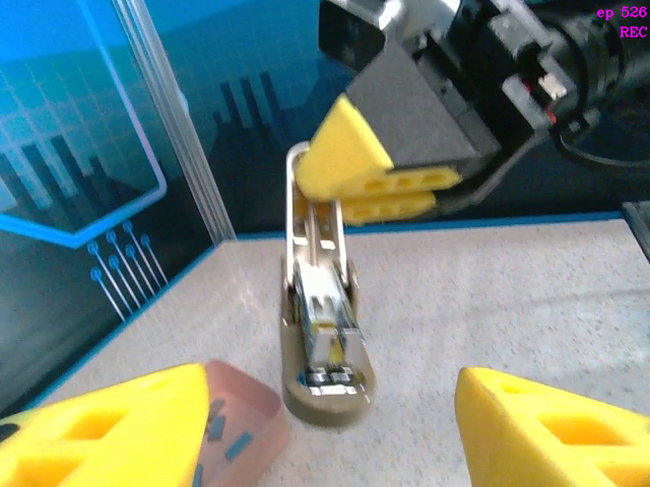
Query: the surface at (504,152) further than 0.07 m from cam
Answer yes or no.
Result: yes
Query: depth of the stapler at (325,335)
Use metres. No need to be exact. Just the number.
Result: 0.12
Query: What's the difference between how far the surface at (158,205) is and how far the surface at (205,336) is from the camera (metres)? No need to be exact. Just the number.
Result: 0.20
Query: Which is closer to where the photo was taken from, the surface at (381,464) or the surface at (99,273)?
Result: surface at (381,464)
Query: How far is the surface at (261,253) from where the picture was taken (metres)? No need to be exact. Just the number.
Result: 0.75
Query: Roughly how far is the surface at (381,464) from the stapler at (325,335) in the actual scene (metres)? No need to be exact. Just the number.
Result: 0.26
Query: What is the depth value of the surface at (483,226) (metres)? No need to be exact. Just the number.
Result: 0.64
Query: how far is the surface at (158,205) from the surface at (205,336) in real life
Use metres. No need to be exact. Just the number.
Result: 0.32
